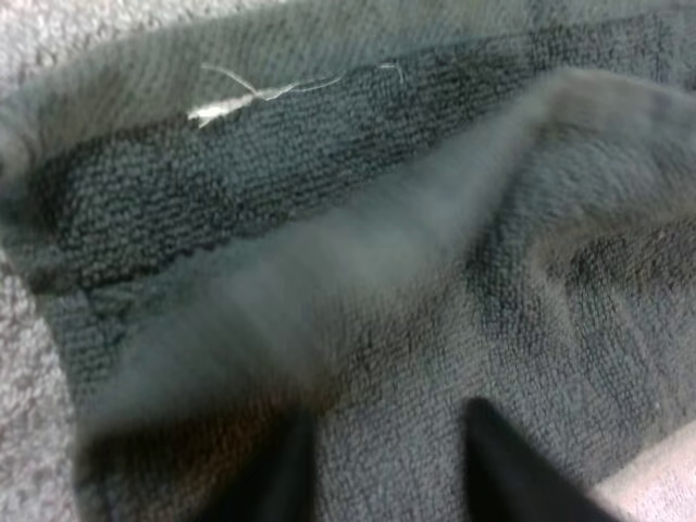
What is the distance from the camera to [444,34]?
155mm

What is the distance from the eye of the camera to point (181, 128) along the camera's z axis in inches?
3.92

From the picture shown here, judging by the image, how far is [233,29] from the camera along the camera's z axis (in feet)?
0.42

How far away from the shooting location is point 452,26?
15.5 cm

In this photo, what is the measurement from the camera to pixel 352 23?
0.464 ft

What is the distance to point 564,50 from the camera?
0.18 metres

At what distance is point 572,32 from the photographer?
0.585 ft

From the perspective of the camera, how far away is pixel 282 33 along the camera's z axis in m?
0.13

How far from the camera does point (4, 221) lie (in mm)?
88
